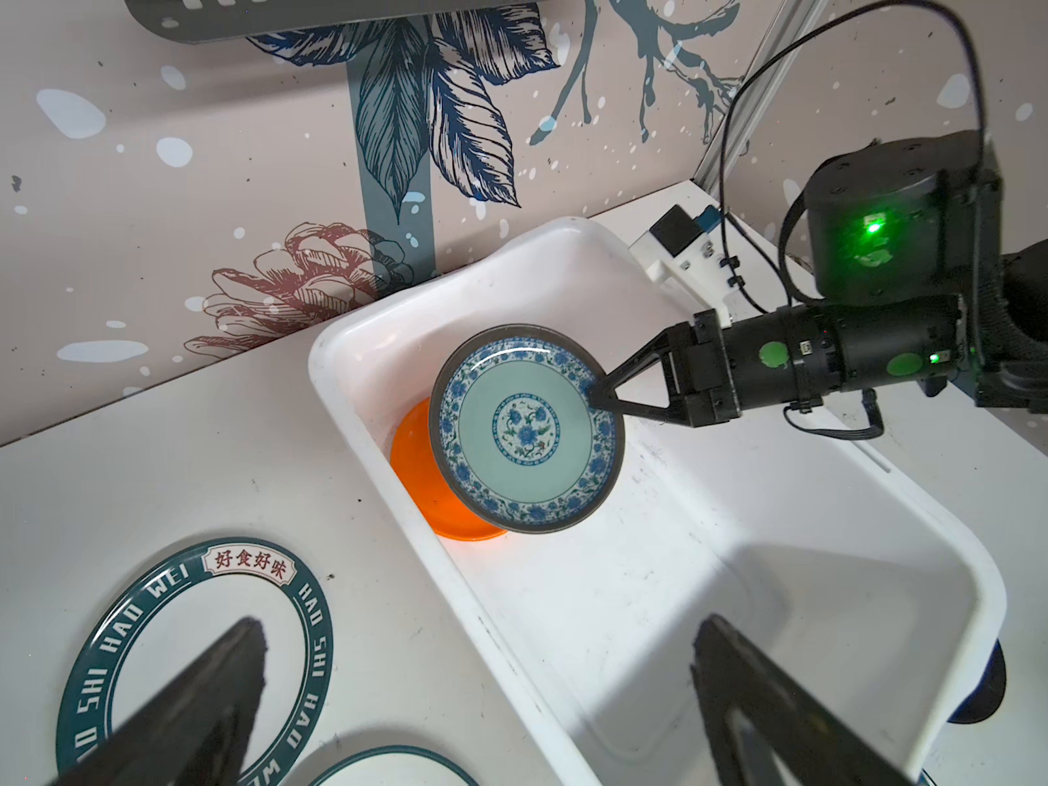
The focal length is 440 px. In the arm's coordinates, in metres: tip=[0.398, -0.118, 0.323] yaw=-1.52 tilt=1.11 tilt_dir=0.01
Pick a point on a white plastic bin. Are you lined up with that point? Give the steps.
White plastic bin: at (758, 522)
Where the gripper would land if lowered straight down: (438, 712)
Gap right in the picture ~ 0.293 m
Gap up in the picture ~ 0.135 m
Picture right, in the arm's axes = (cos(yaw), sin(yaw)) = (cos(-1.52), sin(-1.52)) = (0.051, -0.999)
Picture up, in the arm's axes = (-sin(yaw), cos(yaw)) = (0.999, 0.051)
Move = gap right * picture right + gap up * picture up = 0.293 * (0.051, -0.999) + 0.135 * (0.999, 0.051) = (0.150, -0.286) m
Goal = tip + move = (0.398, -0.118) + (0.150, -0.286) = (0.548, -0.404) m
Distance to move = sqrt(0.150**2 + (-0.286)**2) = 0.323 m
Lined up (within 0.02 m)? 0.323 >= 0.02, so no
